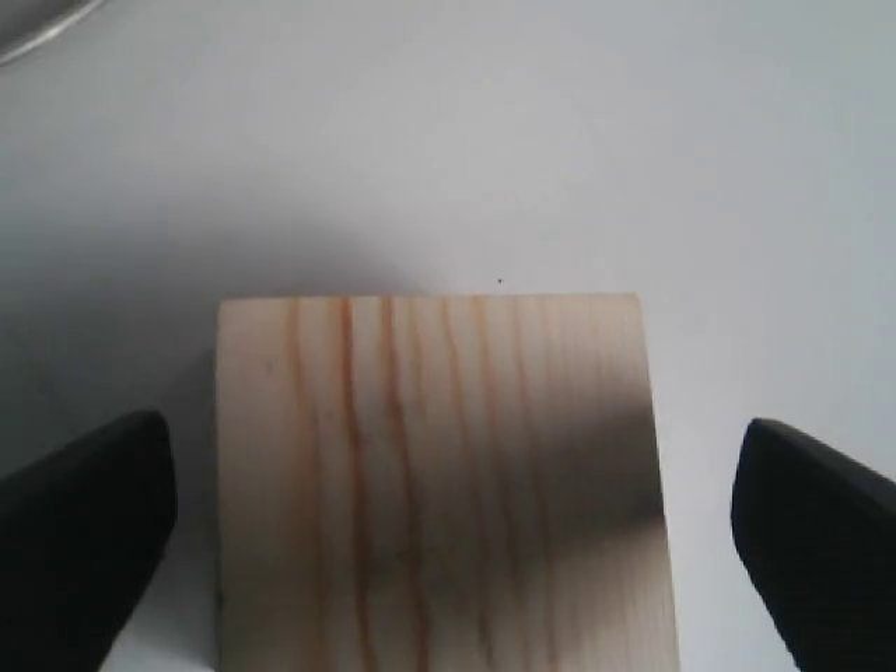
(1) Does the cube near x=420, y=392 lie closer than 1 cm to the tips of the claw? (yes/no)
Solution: no
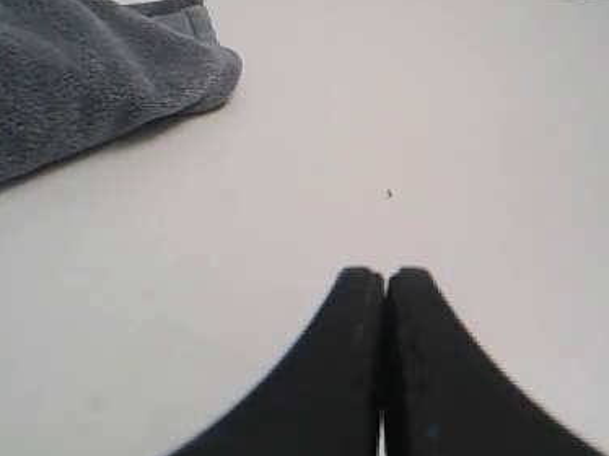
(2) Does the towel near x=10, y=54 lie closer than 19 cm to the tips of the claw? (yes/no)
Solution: no
